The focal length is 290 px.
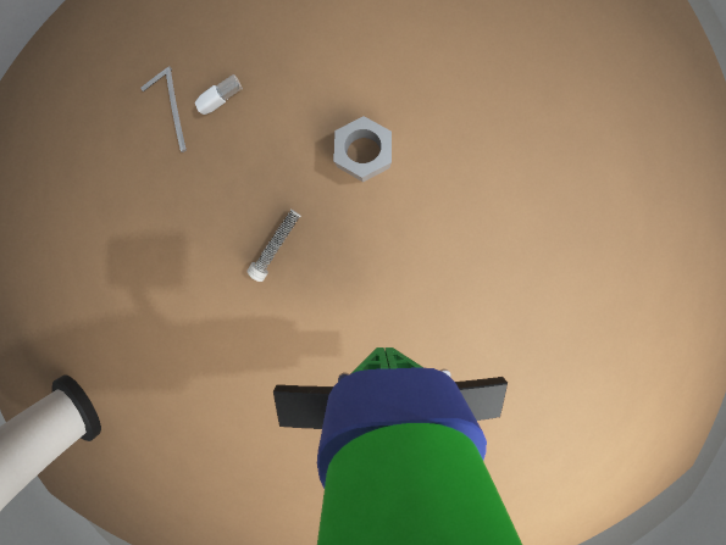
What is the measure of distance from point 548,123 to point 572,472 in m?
0.343

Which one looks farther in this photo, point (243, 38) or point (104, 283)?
point (104, 283)

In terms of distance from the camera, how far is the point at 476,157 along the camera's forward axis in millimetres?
167

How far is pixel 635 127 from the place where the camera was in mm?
153

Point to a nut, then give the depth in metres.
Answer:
(358, 133), 0.158 metres

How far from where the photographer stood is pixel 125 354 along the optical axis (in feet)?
0.655

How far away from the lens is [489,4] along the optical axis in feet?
0.474

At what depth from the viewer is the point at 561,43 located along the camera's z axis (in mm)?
146

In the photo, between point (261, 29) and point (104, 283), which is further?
point (104, 283)

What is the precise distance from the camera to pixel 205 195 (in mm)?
176

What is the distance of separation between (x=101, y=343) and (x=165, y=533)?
0.367 m

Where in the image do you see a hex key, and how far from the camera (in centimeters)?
[173, 104], 16.2 centimeters

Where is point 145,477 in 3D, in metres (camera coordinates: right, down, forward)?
(-0.276, 0.257, 0.230)

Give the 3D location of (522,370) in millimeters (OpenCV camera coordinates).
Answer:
(120, 73, 188)

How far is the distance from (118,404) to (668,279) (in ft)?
1.882

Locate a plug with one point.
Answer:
(217,95)

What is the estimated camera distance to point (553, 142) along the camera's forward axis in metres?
0.162

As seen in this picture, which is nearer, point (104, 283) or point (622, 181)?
point (622, 181)

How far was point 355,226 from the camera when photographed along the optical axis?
0.579 feet

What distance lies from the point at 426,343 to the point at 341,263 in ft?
0.251

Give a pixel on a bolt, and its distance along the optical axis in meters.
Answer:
(273, 248), 0.171 meters
